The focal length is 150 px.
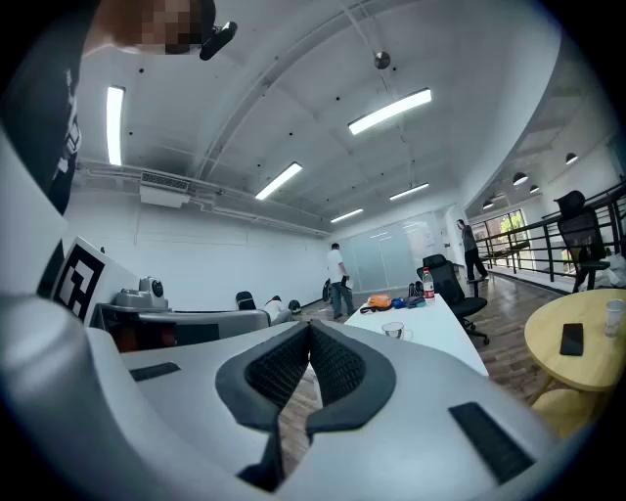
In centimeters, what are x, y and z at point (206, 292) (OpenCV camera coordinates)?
(-232.6, 99.0, 286.8)

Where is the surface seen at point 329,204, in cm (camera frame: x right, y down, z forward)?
(75.3, -172.2, 573.0)

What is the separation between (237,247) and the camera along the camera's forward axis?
372.2 centimetres

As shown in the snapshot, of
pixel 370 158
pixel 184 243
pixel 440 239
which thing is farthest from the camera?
pixel 440 239

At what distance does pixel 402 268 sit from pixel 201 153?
6428mm

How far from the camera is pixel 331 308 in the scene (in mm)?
4257

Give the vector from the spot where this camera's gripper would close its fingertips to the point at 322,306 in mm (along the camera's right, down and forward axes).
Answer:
(402, 1868, 4540)

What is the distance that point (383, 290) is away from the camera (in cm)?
502.5

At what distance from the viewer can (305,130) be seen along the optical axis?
249.0 centimetres

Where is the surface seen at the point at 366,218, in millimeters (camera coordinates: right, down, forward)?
(2314, -1218, 5823)

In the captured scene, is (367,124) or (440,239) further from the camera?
(440,239)

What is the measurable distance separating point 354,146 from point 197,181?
11.564 feet

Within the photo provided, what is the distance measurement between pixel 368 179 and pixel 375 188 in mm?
411

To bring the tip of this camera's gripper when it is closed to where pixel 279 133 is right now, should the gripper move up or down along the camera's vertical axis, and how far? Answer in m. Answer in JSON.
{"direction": "up", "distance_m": 2.291}

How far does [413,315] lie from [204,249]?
3904 millimetres

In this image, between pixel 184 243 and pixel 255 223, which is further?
pixel 255 223

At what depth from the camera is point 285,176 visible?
100.30 inches

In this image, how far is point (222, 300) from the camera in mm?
3076

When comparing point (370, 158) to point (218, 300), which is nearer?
point (218, 300)

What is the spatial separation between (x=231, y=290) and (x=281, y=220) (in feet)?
7.998

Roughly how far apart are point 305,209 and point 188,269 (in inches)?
166.97

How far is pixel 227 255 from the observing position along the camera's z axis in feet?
11.362

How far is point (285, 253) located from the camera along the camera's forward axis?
4920mm

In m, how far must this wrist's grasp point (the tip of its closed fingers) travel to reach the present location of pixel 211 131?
3.102

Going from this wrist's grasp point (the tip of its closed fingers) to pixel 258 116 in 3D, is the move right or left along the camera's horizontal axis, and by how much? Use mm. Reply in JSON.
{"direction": "left", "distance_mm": 880}

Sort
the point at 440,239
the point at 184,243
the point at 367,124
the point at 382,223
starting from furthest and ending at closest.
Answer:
the point at 382,223, the point at 440,239, the point at 184,243, the point at 367,124

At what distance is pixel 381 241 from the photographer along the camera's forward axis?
209.19 inches
